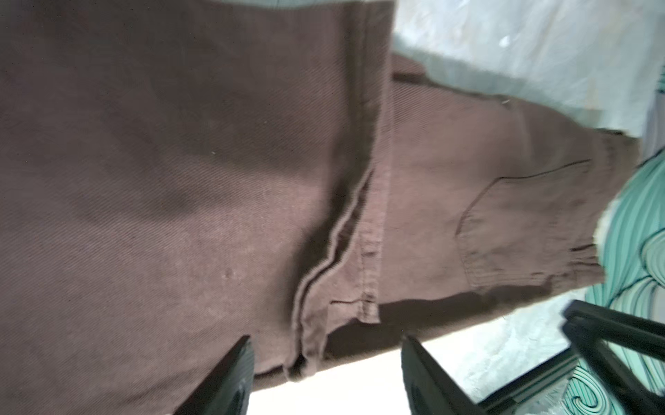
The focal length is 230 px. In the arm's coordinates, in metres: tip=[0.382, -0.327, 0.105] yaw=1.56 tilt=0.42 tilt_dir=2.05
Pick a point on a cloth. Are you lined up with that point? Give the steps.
Cloth: at (180, 180)
Going straight down, the gripper lands at: (285, 262)
Error right in the image: about -0.055 m
Error up in the image: about 0.055 m
Image right, in the arm's axes = (cos(yaw), sin(yaw)) = (cos(1.56), sin(1.56)) = (0.011, 1.000)
Image up, in the arm's axes = (-sin(yaw), cos(yaw)) = (-1.000, 0.011)
Move = error right * image right + error up * image up = -0.055 * (0.011, 1.000) + 0.055 * (-1.000, 0.011) = (-0.056, -0.054) m
New position = tip + move = (0.382, -0.327) + (-0.056, -0.054) = (0.326, -0.381) m
Length of the move = sqrt((-0.056)^2 + (-0.054)^2) = 0.078 m
Lined up (within 0.02 m)? 0.078 >= 0.02, so no
